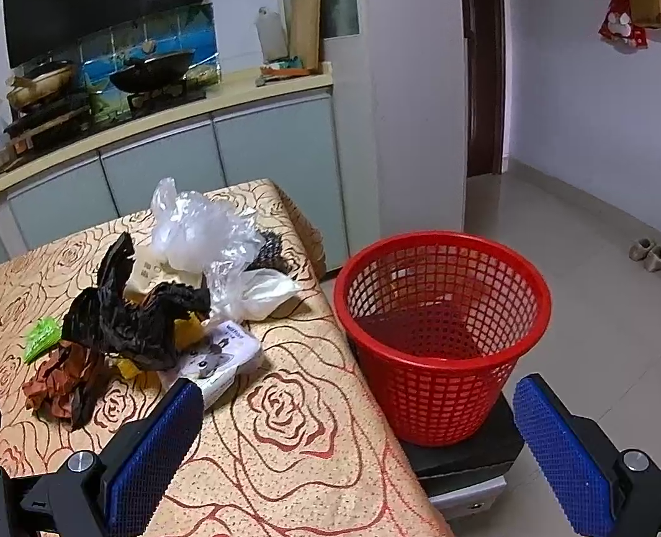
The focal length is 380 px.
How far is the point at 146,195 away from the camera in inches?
42.30

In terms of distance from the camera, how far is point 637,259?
1.343 m

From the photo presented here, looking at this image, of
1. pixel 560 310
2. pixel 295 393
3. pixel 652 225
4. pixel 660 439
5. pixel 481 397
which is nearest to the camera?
pixel 295 393

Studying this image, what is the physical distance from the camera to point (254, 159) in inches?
45.62

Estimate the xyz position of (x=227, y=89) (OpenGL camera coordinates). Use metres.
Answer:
(-0.355, 0.602, -1.161)

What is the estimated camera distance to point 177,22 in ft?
4.138

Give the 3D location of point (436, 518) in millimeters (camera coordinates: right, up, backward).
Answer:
(57, -140, -174)

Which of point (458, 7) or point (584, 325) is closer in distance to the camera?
point (458, 7)

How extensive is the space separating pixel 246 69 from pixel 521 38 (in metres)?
1.605

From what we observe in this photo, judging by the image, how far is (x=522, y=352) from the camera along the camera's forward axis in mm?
269

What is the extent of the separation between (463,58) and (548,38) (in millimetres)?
1248

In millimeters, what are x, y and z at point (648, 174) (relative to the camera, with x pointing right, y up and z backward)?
(1535, 476, -1342)

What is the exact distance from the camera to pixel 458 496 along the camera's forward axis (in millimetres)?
423

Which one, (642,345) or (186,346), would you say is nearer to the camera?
(186,346)

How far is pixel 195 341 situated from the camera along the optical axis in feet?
0.917

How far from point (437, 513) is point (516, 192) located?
2.220 m

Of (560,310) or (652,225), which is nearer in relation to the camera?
(560,310)

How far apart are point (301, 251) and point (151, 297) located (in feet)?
0.684

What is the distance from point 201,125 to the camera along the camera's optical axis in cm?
104.0

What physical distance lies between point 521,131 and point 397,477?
243.7 cm

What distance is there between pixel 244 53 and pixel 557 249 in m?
1.645

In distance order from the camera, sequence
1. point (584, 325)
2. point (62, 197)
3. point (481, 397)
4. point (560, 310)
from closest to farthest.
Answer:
point (481, 397) → point (62, 197) → point (584, 325) → point (560, 310)

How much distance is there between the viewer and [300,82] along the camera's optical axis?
42.68 inches
